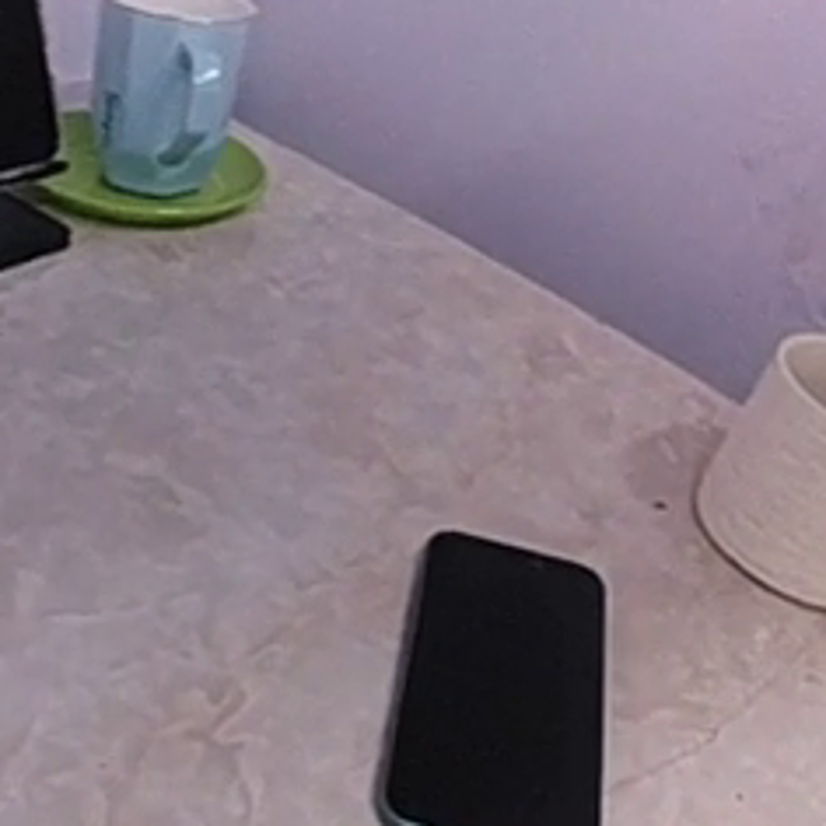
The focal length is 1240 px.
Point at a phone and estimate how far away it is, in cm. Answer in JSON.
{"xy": [491, 775], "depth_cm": 38.9}
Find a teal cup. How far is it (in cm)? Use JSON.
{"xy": [173, 40], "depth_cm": 58.5}
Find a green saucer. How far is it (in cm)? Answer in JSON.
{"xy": [78, 190], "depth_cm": 64.4}
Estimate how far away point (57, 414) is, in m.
0.499
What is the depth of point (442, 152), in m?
0.797
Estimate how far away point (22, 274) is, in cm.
58.0
